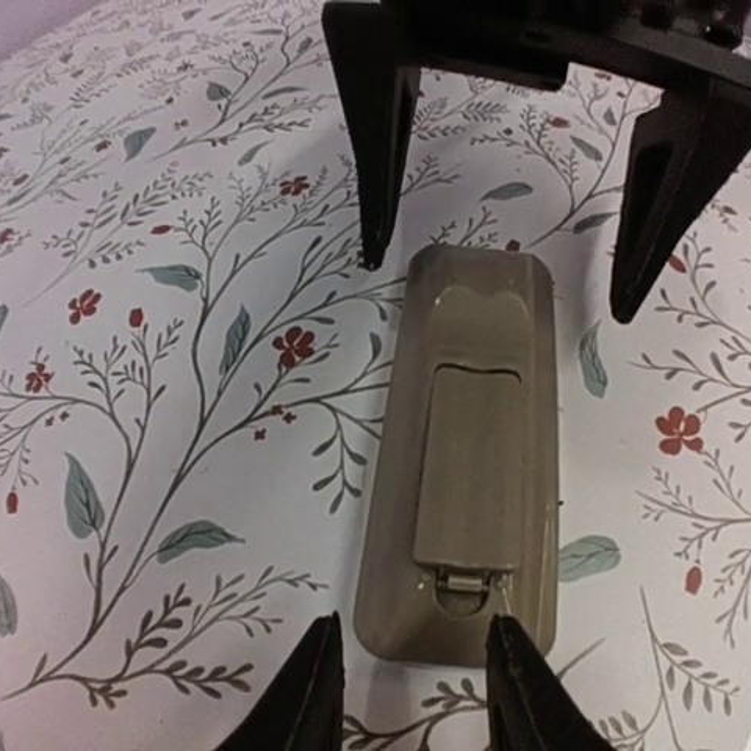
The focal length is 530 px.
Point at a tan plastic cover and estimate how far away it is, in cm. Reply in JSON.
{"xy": [462, 523], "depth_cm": 11.6}
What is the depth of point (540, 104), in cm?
26.8
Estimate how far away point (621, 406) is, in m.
0.165
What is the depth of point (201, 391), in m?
0.167
